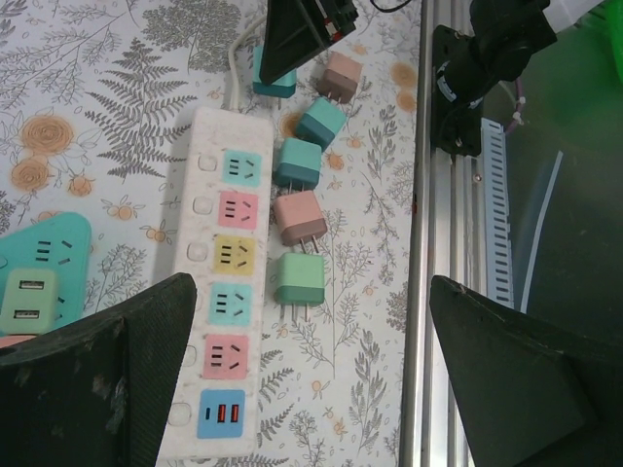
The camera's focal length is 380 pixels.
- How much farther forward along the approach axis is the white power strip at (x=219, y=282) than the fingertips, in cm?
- 9.2 centimeters
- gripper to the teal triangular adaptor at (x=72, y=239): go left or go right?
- left
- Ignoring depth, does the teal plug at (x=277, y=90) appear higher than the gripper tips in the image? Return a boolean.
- true
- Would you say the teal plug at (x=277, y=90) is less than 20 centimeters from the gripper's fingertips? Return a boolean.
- false
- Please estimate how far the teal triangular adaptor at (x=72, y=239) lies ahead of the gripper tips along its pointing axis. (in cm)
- 9.9 centimeters
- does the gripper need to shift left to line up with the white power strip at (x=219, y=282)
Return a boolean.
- true
